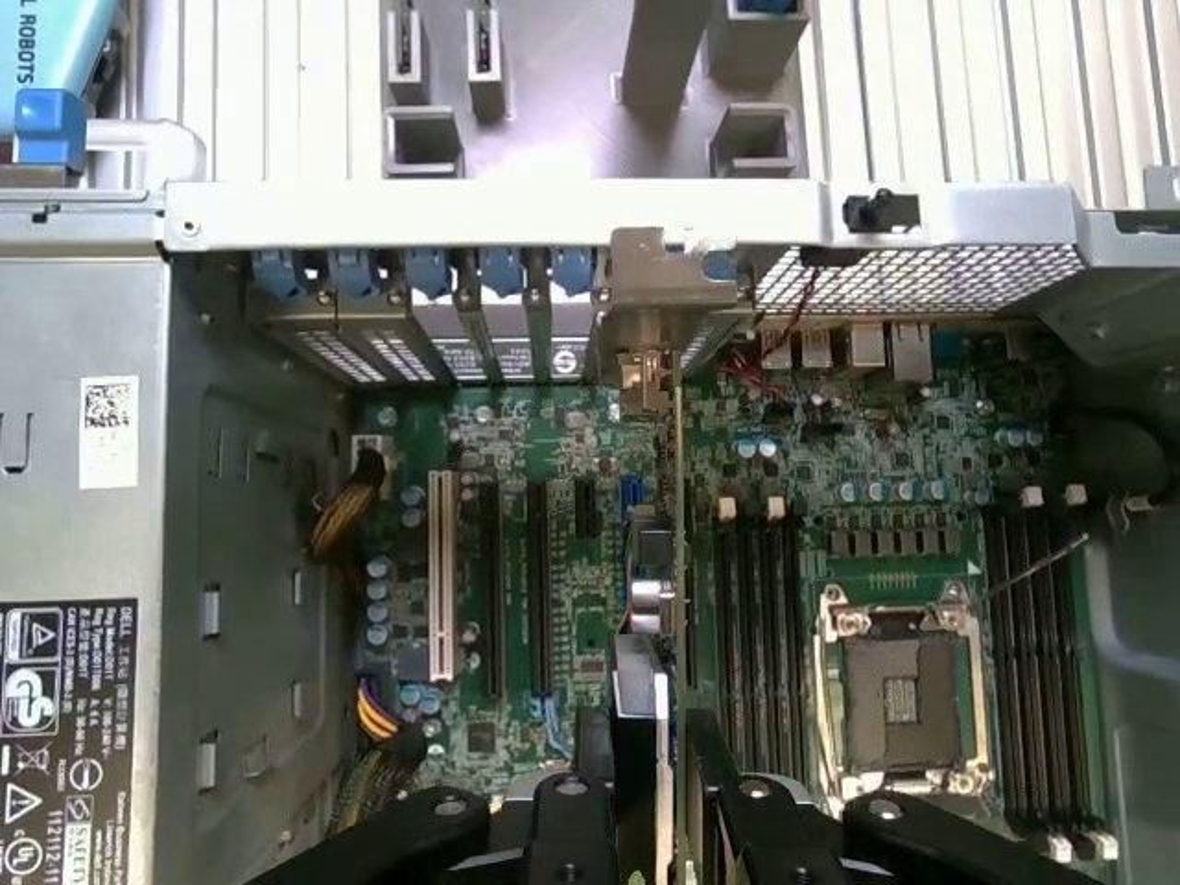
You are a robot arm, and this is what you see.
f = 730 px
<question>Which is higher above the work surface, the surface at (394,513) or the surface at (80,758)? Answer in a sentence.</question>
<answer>The one that's higher is the surface at (80,758).</answer>
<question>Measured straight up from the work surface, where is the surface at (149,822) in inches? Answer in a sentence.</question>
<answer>Relative to the work surface, the height of the surface at (149,822) is 5.6 inches.</answer>
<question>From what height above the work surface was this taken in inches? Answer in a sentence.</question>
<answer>The camera is 12.7 inches above the work surface.</answer>
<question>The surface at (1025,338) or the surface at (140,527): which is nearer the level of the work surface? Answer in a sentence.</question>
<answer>The one that's lower is the surface at (1025,338).</answer>
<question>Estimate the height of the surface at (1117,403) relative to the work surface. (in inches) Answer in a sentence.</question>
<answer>The surface at (1117,403) is 1.6 inches above the work surface.</answer>
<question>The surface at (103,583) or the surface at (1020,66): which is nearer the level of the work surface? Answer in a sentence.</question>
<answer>Of the surface at (103,583) and the surface at (1020,66), the surface at (1020,66) is lower.</answer>
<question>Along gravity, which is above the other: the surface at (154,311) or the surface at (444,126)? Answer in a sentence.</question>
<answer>The one that's higher is the surface at (154,311).</answer>
